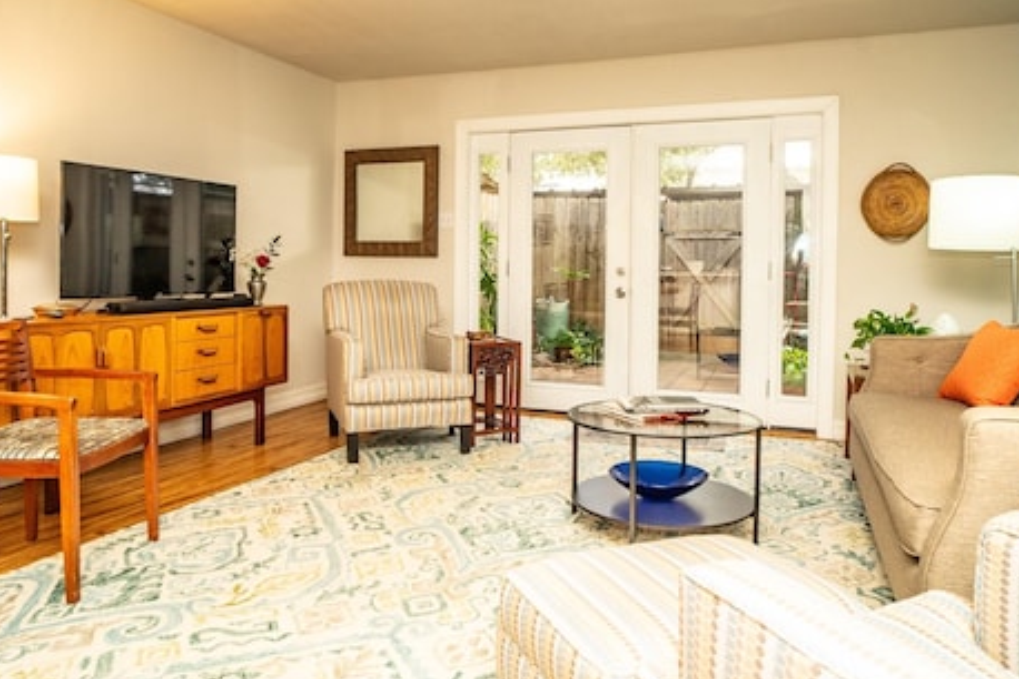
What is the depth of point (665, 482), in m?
2.627
